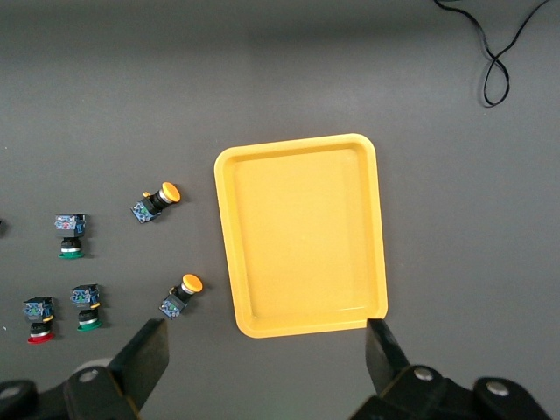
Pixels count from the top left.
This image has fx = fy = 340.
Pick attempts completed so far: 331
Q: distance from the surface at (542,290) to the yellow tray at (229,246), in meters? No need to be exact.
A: 0.56 m.
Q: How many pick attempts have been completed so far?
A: So far, 331 pick attempts have been completed.
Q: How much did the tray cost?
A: I can't tell what the tray cost from the photo.
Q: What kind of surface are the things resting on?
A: They are resting on a plain, flat grey surface.
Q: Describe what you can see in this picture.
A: A yellow tray lies on a grey surface beside several small push-button parts with yellow, green and red caps, with dark gripper fingers at the bottom and a black cable at the top right.
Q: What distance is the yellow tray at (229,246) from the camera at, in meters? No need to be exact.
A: 0.58 m.
